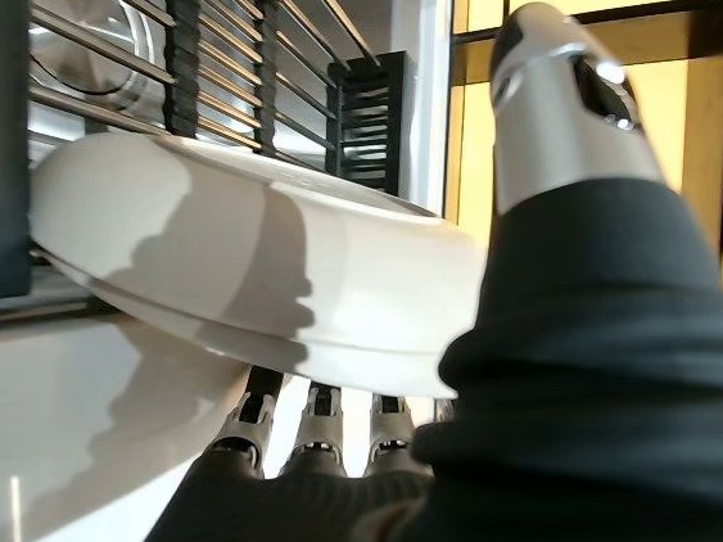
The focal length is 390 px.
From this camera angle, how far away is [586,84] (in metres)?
0.071

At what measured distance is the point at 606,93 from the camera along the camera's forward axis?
70 millimetres

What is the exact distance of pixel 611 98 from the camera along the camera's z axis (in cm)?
7.0

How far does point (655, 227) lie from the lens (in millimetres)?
59

